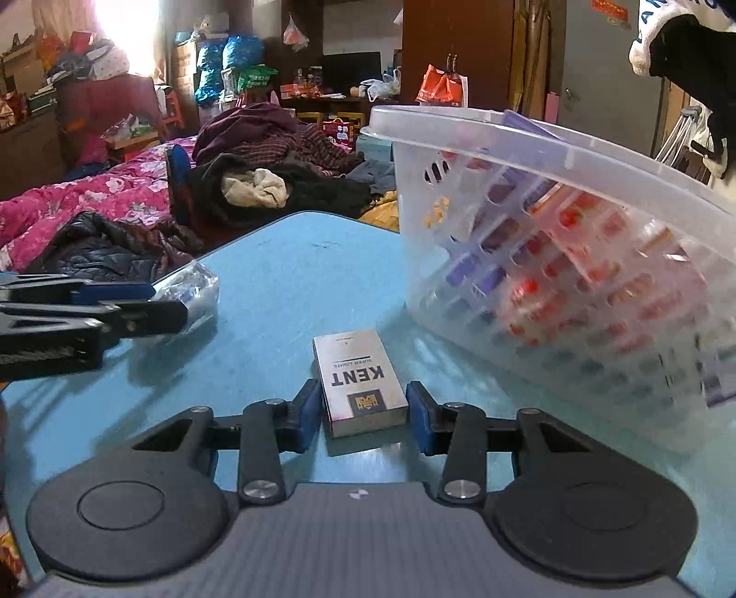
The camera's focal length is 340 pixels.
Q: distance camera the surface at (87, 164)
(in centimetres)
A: approximately 177.8 cm
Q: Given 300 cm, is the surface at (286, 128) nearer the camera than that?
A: yes
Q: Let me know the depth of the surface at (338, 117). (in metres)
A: approximately 2.374 m
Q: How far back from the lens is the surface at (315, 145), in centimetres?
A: approximately 135.2 cm
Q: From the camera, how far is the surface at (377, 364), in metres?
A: approximately 0.151 m
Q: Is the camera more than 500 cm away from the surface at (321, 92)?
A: no
